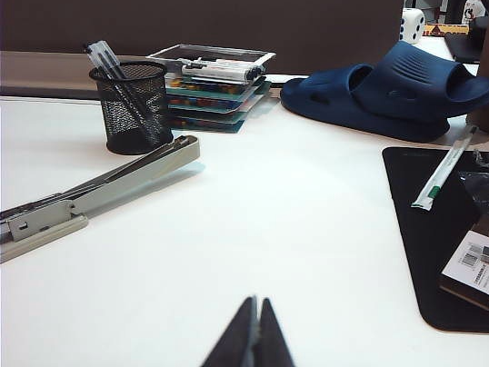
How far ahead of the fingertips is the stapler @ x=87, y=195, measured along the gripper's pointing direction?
10 in.
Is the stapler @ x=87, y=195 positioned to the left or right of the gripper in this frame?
Left.
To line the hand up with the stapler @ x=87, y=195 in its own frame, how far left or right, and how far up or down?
8 in left, then 6 in down.
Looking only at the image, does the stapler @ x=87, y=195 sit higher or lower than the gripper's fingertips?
Higher.
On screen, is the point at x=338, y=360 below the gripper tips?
Yes.
